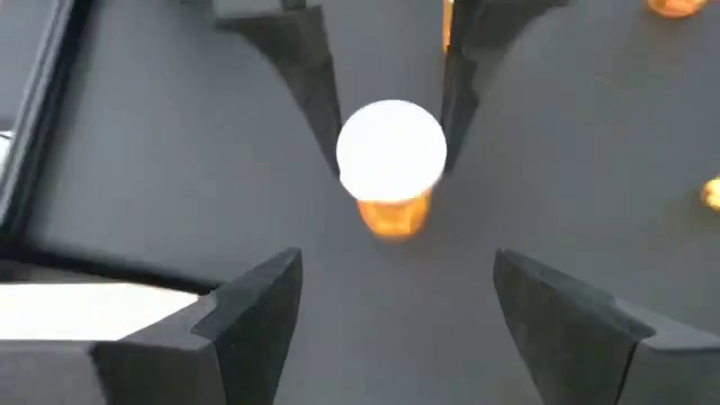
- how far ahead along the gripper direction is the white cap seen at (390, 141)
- 5.6 cm
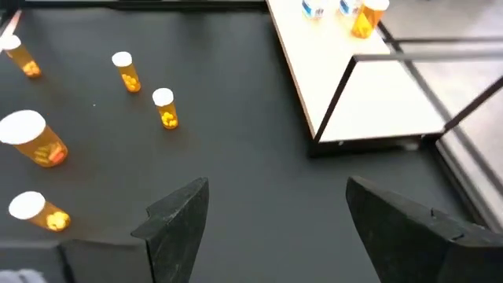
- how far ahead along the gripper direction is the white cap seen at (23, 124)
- 18.7 cm
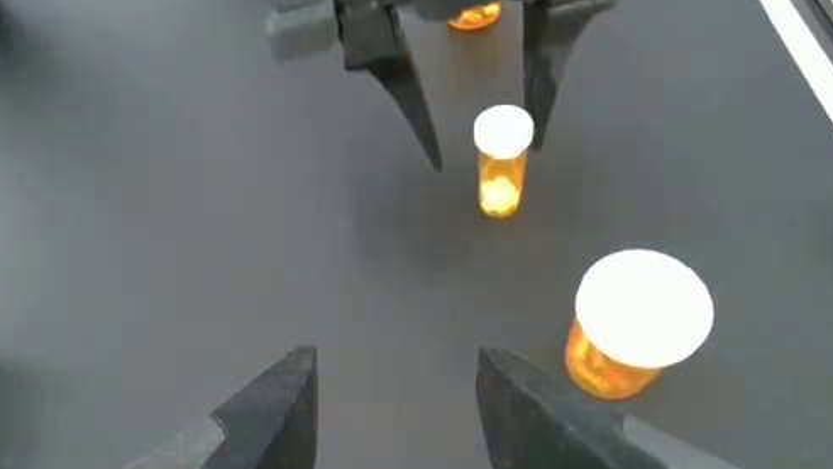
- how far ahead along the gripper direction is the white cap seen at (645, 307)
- 9.1 cm
